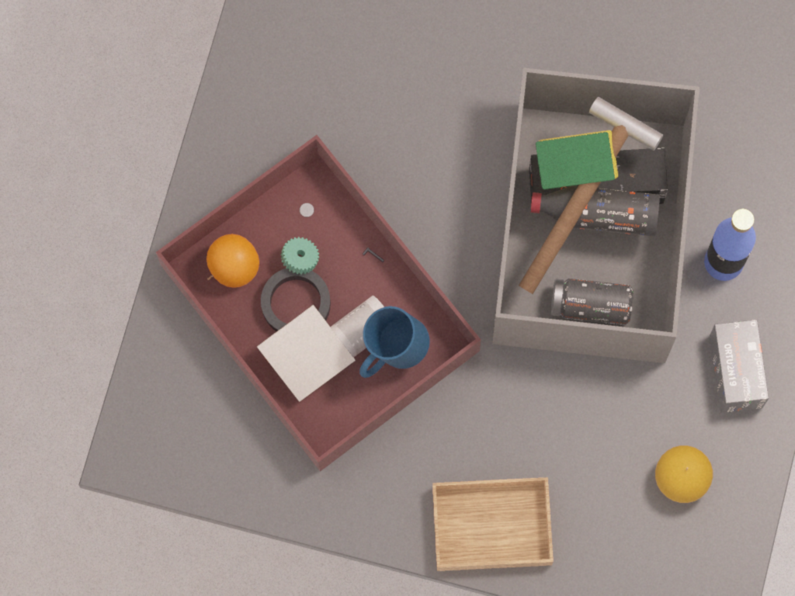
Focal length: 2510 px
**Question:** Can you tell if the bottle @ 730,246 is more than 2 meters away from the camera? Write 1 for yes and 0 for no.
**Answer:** 1

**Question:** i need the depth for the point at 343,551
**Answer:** 3.69 meters

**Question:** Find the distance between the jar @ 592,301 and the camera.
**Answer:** 3.72 meters

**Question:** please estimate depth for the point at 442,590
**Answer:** 4.59 meters

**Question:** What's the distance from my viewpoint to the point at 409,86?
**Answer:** 3.87 meters

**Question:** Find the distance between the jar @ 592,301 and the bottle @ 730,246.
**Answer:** 0.22 meters

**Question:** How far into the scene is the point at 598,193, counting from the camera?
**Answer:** 3.69 meters

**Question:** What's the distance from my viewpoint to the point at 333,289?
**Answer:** 3.78 meters

